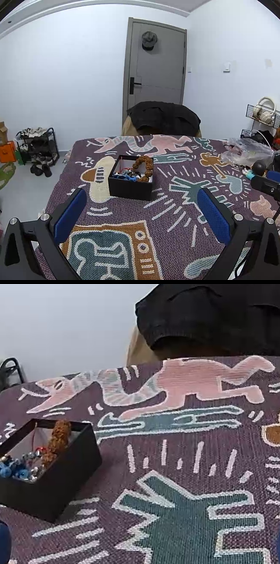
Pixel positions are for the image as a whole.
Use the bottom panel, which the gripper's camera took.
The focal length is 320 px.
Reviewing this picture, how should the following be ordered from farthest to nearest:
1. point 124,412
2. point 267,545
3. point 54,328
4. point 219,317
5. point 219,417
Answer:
point 54,328 → point 219,317 → point 124,412 → point 219,417 → point 267,545

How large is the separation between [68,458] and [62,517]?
0.067 meters

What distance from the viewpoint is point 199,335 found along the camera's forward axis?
28.46 inches

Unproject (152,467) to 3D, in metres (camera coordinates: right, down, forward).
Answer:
(0.016, 0.054, 0.392)

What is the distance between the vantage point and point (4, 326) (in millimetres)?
1866

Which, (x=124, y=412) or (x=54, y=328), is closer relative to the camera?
(x=124, y=412)

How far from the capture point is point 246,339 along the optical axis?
2.295 ft

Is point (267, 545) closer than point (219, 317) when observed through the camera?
Yes

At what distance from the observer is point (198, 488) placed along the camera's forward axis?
34.7 centimetres

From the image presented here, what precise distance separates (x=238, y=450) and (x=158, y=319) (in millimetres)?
458

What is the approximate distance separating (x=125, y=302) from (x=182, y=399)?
1381 millimetres

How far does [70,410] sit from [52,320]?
144.8 cm

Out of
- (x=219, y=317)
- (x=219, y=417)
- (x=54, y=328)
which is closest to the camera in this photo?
(x=219, y=417)

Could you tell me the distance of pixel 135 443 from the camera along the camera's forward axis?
0.444m

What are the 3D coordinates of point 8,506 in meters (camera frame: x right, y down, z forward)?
(-0.166, 0.103, 0.369)

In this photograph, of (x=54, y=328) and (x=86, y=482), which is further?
(x=54, y=328)

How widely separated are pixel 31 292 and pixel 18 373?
546 mm

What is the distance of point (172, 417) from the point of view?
0.486 meters

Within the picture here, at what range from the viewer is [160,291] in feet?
2.611

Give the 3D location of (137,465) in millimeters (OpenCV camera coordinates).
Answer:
(-3, 52, 402)

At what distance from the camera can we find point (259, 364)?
0.542 m

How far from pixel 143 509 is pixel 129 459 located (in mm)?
95

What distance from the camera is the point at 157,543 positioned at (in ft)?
0.955
